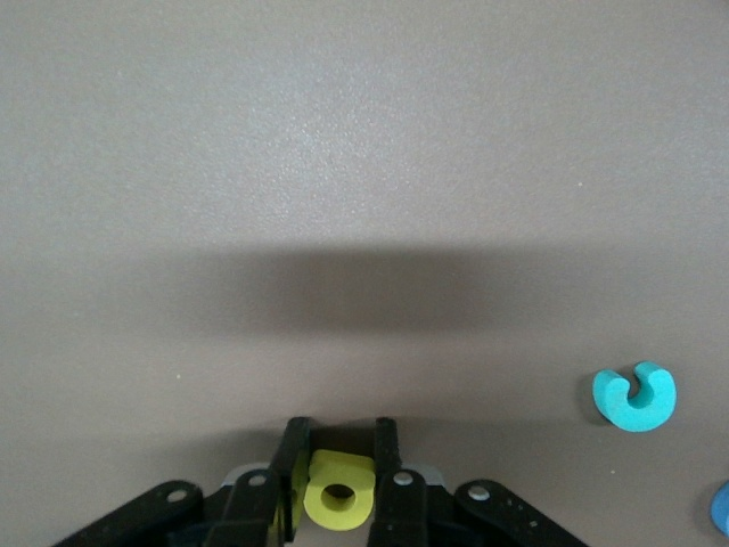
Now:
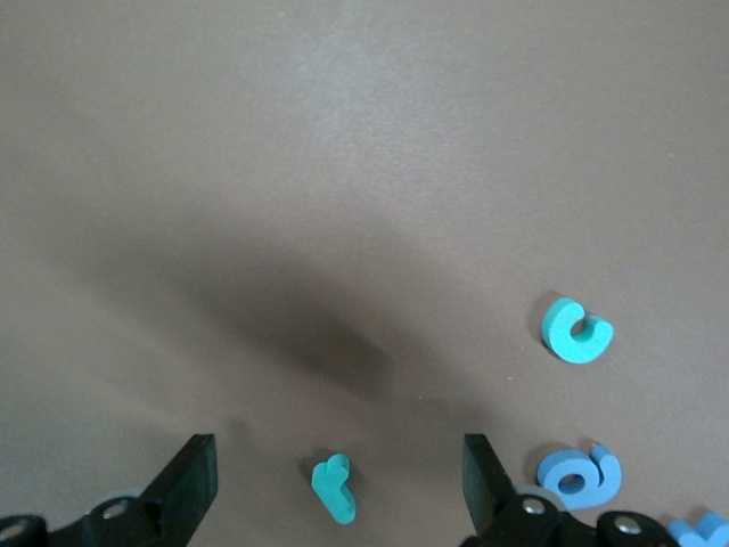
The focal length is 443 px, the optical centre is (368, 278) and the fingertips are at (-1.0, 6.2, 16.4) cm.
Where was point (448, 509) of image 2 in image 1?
out of view
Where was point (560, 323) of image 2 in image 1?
[614, 397]
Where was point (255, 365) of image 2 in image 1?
out of view
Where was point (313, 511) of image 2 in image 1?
out of view
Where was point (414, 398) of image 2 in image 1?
out of view
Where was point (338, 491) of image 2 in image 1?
out of view
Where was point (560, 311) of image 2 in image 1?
[607, 388]
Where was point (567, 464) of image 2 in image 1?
out of view
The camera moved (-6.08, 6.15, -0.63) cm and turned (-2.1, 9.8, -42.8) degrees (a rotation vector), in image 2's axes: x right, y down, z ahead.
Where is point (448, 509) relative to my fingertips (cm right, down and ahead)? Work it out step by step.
Same point in image 1: out of view, so can't triangulate
Estimated depth: about 18.9 cm
Right of the camera: about 3.5 cm
Down from the camera: about 10.0 cm
Offset = (right, down, depth) - fingertips = (3.5, 10.0, 18.9) - (-1.0, 6.2, 16.4) = (4.5, 3.8, 2.5) cm
Is that point where the fingertips would close? no
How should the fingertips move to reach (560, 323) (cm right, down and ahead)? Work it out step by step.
Same point in image 1: (614, 397)
Lens distortion: small
Without the rotation = (614, 397) rotated by (2.1, -9.8, 42.8) degrees = (399, 475)
Parallax in x = 399 - 560 = -161 px
Pixels from centre = 399 - 368 = 31 px
Depth = (focal length * move right - pixels from centre * move ahead) / parallax = (443 * (-6.08) - 31 * (-0.63)) / (-161) = (-2693.44 - (-19.53)) / (-161) = -2673.91 / (-161) = 16.6 cm
Right of the camera = (x - centre x) * depth / focal length = (560 - 368) * 16.6 / 443 = 7.2 cm
Down from the camera = (y - centre y) * depth / focal length = (323 - 278) * 16.6 / 443 = 1.7 cm
Offset = (right, down, depth) - fingertips = (7.2, 1.7, 16.6) - (-1.0, 6.2, 16.4) = (8.2, -4.5, 0.2) cm
Is that point where the fingertips would close? no
